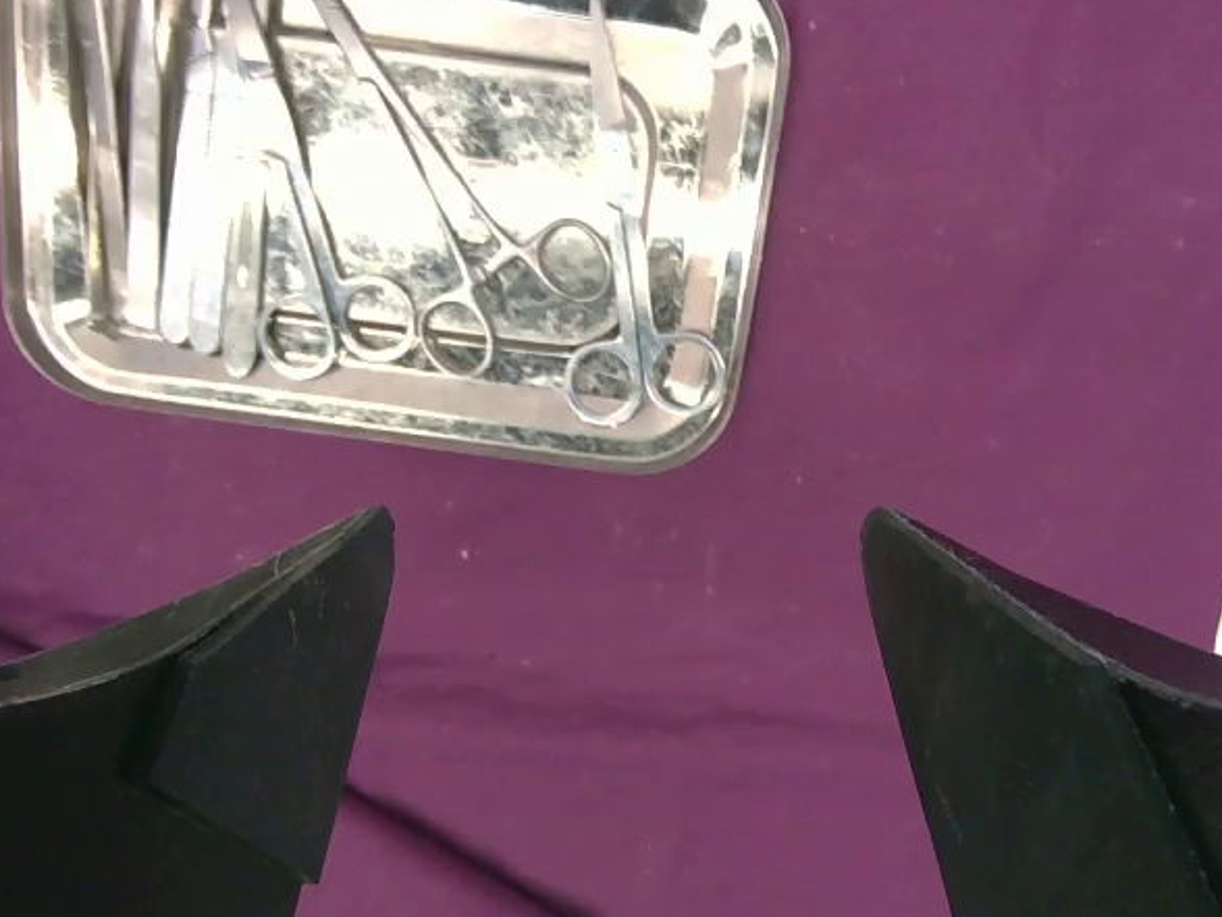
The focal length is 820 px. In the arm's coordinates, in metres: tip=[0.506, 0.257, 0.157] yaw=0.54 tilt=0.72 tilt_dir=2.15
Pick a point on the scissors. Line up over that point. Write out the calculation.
Scissors: at (639, 346)
Going straight down, the gripper lands at: (643, 422)
Gap right in the picture: about -0.002 m
Gap up in the picture: about 0.026 m
Picture right, in the arm's axes = (cos(yaw), sin(yaw)) = (cos(0.54), sin(0.54)) = (0.858, 0.514)
Picture up, in the arm's axes = (-sin(yaw), cos(yaw)) = (-0.514, 0.858)
Move = gap right * picture right + gap up * picture up = -0.002 * (0.858, 0.514) + 0.026 * (-0.514, 0.858) = (-0.015, 0.021) m
New position = tip + move = (0.506, 0.257) + (-0.015, 0.021) = (0.491, 0.278) m
Length of the move = sqrt((-0.015)^2 + 0.021^2) = 0.026 m
Lined up to begin with (within 0.02 m)? 0.026 >= 0.02, so no
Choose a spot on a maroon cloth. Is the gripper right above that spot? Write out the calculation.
Maroon cloth: at (1017, 339)
Going straight down, the gripper lands at: (643, 422)
Gap right in the picture: about 0.126 m
Gap up in the picture: about 0.028 m
Picture right, in the arm's axes = (cos(yaw), sin(yaw)) = (cos(0.54), sin(0.54)) = (0.858, 0.514)
Picture up, in the arm's axes = (-sin(yaw), cos(yaw)) = (-0.514, 0.858)
Move = gap right * picture right + gap up * picture up = 0.126 * (0.858, 0.514) + 0.028 * (-0.514, 0.858) = (0.094, 0.089) m
New position = tip + move = (0.506, 0.257) + (0.094, 0.089) = (0.600, 0.346) m
Length of the move = sqrt(0.094^2 + 0.089^2) = 0.129 m
Lined up (within 0.02 m)? 0.129 >= 0.02, so no
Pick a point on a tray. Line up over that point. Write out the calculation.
Tray: at (466, 7)
Going straight down, the gripper lands at: (643, 422)
Gap right in the picture: about -0.056 m
Gap up in the picture: about 0.134 m
Picture right, in the arm's axes = (cos(yaw), sin(yaw)) = (cos(0.54), sin(0.54)) = (0.858, 0.514)
Picture up, in the arm's axes = (-sin(yaw), cos(yaw)) = (-0.514, 0.858)
Move = gap right * picture right + gap up * picture up = -0.056 * (0.858, 0.514) + 0.134 * (-0.514, 0.858) = (-0.117, 0.086) m
New position = tip + move = (0.506, 0.257) + (-0.117, 0.086) = (0.389, 0.343) m
Length of the move = sqrt((-0.117)^2 + 0.086^2) = 0.145 m
Lined up to begin with (within 0.02 m)? 0.145 >= 0.02, so no
